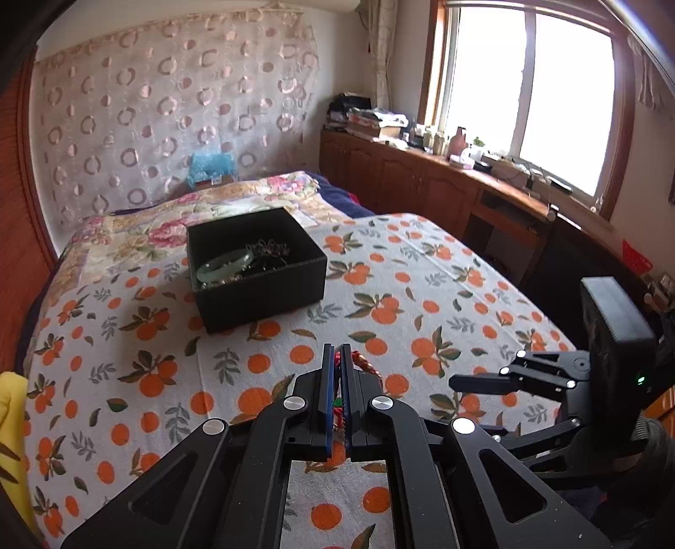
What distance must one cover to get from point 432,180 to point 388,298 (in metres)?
1.298

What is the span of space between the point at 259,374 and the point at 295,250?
6.20 inches

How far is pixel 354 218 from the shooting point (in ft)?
3.613

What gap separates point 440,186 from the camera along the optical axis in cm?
129.4

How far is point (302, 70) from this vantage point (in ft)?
5.008

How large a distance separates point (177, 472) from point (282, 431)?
34 millimetres

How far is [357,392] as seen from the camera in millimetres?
87

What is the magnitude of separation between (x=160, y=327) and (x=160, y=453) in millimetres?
133

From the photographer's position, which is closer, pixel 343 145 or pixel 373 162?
pixel 373 162

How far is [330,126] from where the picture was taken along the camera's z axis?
194.1cm

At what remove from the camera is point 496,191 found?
40.52 inches

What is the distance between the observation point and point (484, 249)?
1.545m

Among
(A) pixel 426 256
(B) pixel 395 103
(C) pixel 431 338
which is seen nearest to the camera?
(C) pixel 431 338

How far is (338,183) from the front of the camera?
206.5 centimetres

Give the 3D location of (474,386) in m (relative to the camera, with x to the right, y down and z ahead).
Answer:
(0.113, 0.082, 0.182)

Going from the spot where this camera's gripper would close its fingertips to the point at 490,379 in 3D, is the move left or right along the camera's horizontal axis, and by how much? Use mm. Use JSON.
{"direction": "right", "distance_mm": 122}

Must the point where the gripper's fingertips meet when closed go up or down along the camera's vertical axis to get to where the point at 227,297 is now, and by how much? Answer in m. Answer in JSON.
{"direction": "up", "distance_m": 0.027}

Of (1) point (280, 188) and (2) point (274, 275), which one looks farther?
(1) point (280, 188)

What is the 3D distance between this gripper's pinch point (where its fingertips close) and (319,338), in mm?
112

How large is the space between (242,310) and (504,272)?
1647mm

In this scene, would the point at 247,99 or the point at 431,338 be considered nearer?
the point at 431,338

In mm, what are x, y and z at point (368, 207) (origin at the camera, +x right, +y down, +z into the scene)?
(231, -593, 1848)

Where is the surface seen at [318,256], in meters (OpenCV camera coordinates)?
(-0.018, -0.031, 0.257)

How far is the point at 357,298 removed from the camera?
0.288 meters

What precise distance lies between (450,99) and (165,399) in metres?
2.220

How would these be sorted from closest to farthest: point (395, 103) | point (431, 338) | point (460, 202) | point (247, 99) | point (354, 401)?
point (354, 401) → point (431, 338) → point (460, 202) → point (247, 99) → point (395, 103)

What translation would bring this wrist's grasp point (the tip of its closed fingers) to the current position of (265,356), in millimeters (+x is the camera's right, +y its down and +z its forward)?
(-63, 26, 87)
